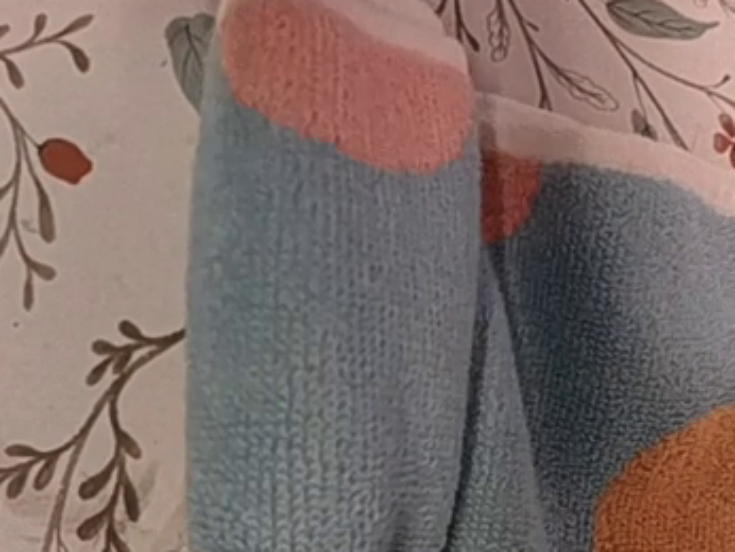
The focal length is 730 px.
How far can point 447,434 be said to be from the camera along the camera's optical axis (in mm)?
91

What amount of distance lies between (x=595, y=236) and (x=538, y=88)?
39 millimetres

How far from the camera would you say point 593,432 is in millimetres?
122

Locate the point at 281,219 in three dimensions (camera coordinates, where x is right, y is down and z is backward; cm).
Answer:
(-1.0, -0.6, -8.2)

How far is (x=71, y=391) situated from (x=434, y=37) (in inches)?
3.33

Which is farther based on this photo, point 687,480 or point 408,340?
point 687,480

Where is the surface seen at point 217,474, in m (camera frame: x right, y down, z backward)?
(-0.016, 0.022, -0.077)

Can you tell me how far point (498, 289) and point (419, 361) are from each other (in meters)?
0.04

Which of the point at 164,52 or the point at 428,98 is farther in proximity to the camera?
the point at 164,52

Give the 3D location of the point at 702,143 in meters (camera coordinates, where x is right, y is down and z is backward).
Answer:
(0.080, -0.031, -0.158)

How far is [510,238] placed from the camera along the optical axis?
129 millimetres

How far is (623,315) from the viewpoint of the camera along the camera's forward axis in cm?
12.7

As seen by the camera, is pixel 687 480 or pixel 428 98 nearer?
pixel 428 98

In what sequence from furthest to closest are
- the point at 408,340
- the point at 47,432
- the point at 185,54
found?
the point at 185,54 > the point at 47,432 > the point at 408,340

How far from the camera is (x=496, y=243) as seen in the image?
129mm

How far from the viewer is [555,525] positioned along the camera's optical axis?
0.383 ft

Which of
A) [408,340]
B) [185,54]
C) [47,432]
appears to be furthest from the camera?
[185,54]

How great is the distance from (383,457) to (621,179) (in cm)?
8.5

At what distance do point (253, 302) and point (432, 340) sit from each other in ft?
0.08

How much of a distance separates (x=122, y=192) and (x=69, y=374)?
35mm

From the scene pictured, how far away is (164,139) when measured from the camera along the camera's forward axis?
0.13 metres

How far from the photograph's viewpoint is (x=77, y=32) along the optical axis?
0.13m

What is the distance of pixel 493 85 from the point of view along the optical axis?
0.487 feet
